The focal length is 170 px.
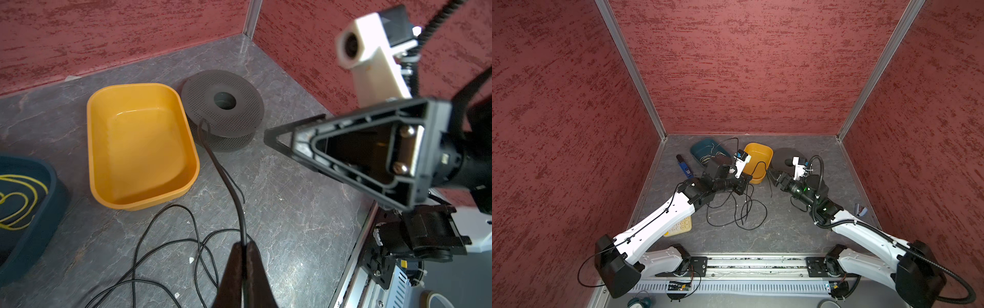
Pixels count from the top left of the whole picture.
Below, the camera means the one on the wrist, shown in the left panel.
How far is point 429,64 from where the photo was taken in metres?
0.448

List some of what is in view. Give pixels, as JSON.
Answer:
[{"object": "black cable", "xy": [240, 213]}]

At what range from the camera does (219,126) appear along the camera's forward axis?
377 millimetres

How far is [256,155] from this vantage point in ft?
1.468

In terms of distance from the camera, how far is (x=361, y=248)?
401 mm

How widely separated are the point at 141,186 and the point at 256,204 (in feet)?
0.771

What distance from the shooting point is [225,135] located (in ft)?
1.221

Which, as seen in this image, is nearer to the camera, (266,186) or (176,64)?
(266,186)

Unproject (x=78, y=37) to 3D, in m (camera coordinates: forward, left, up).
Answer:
(0.386, 0.370, 0.241)

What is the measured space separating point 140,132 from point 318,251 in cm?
46.1

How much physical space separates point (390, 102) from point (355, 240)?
410 mm

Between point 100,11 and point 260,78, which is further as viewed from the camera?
point 260,78

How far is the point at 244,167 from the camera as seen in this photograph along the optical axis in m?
0.422

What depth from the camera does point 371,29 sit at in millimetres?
143

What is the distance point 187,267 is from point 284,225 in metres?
0.205

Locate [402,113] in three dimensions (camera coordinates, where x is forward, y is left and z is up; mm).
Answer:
(105, -96, 22)

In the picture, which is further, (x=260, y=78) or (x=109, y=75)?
(x=260, y=78)

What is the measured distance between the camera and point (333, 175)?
0.115m
